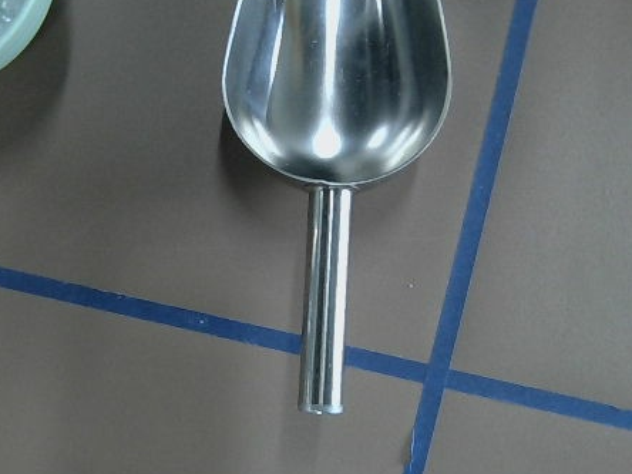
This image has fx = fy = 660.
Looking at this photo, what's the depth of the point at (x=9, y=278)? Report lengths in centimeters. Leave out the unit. 31.9
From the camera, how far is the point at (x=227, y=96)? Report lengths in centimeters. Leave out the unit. 28.4
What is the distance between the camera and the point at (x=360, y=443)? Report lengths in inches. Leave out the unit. 12.8
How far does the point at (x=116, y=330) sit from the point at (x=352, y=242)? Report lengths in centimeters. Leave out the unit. 12.6
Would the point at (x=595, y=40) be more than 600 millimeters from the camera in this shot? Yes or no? No.
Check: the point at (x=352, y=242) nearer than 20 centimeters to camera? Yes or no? No.
